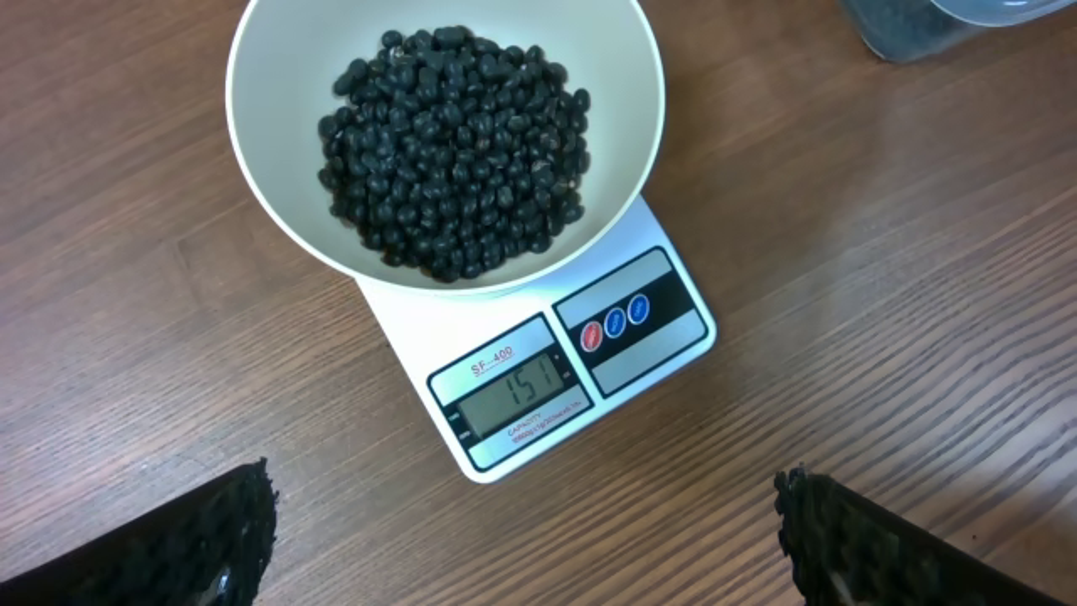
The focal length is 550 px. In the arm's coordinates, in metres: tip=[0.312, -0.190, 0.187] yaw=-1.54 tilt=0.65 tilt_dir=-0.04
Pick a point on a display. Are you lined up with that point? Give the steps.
Display: at (512, 391)
Where the gripper would land if lowered straight down: (518, 439)
Gap right in the image ≈ -0.003 m
Gap up in the image ≈ 0.024 m
Image right, in the arm's axes = (cos(yaw), sin(yaw)) = (cos(-1.54), sin(-1.54)) = (0.031, -1.000)
Image up, in the arm's axes = (-sin(yaw), cos(yaw)) = (1.000, 0.031)
Move = gap right × image right + gap up × image up = -0.003 × (0.031, -1.000) + 0.024 × (1.000, 0.031) = (0.024, 0.004) m
Target = tip + move = (0.312, -0.190) + (0.024, 0.004) = (0.336, -0.186) m
Distance to move = √(0.024² + 0.004²) = 0.024 m
Lined up (within 0.02 m)? 0.024 ≥ 0.02, so no
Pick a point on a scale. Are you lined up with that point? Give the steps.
Scale: at (572, 364)
Where the gripper would land if lowered straight down: (518, 439)
Gap right in the image ≈ 0.028 m
Gap up in the image ≈ 0.038 m
Image right, in the arm's axes = (cos(yaw), sin(yaw)) = (cos(-1.54), sin(-1.54)) = (0.031, -1.000)
Image up, in the arm's axes = (-sin(yaw), cos(yaw)) = (1.000, 0.031)
Move = gap right × image right + gap up × image up = 0.028 × (0.031, -1.000) + 0.038 × (1.000, 0.031) = (0.039, -0.027) m
Target = tip + move = (0.312, -0.190) + (0.039, -0.027) = (0.351, -0.217) m
Distance to move = √(0.039² + (-0.027)²) = 0.047 m
Lined up (within 0.02 m)? 0.047 ≥ 0.02, so no
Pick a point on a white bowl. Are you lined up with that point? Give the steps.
White bowl: at (626, 85)
Where the gripper would land if lowered straight down: (518, 439)
Gap right in the image ≈ 0.045 m
Gap up in the image ≈ 0.156 m
Image right, in the arm's axes = (cos(yaw), sin(yaw)) = (cos(-1.54), sin(-1.54)) = (0.031, -1.000)
Image up, in the arm's axes = (-sin(yaw), cos(yaw)) = (1.000, 0.031)
Move = gap right × image right + gap up × image up = 0.045 × (0.031, -1.000) + 0.156 × (1.000, 0.031) = (0.157, -0.040) m
Target = tip + move = (0.312, -0.190) + (0.157, -0.040) = (0.469, -0.230) m
Distance to move = √(0.157² + (-0.040)²) = 0.162 m
Lined up (within 0.02 m)? 0.162 ≥ 0.02, so no
